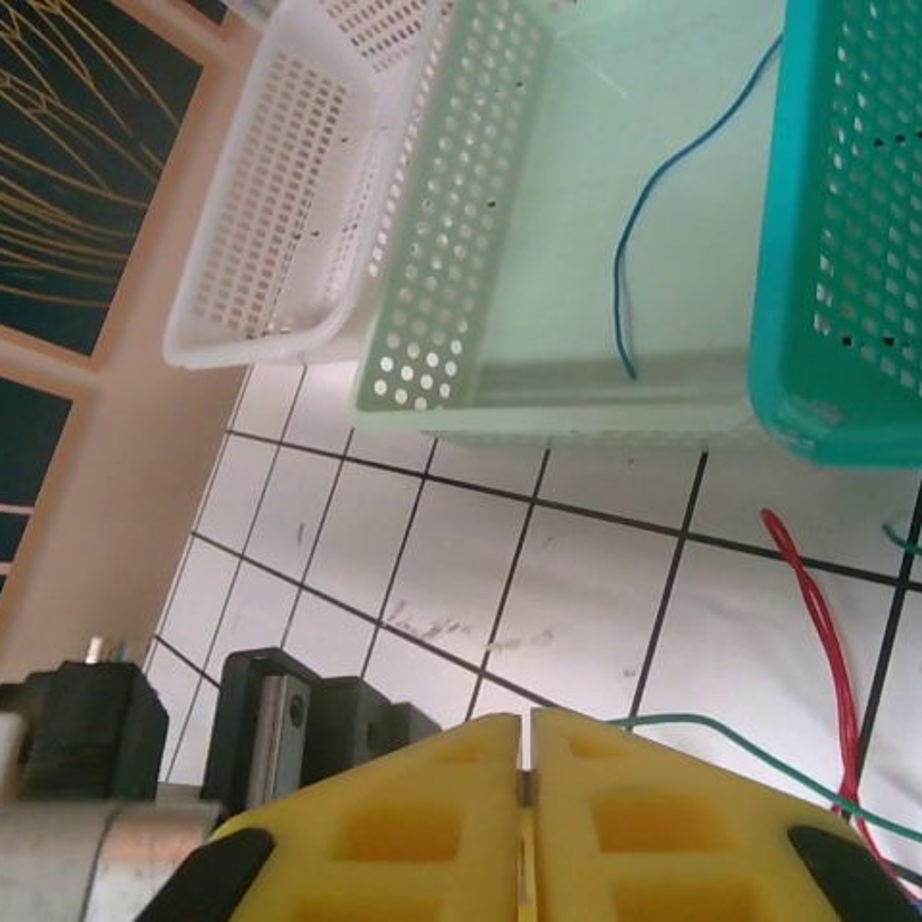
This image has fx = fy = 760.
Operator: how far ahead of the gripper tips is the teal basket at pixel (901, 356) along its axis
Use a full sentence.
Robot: Looking down the gripper's axis, the fingertips are behind the teal basket at pixel (901, 356) by 20.0 cm.
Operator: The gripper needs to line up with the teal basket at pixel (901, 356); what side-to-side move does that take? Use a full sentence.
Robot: The side offset from the fingertips to the teal basket at pixel (901, 356) works out to 14.1 cm right.
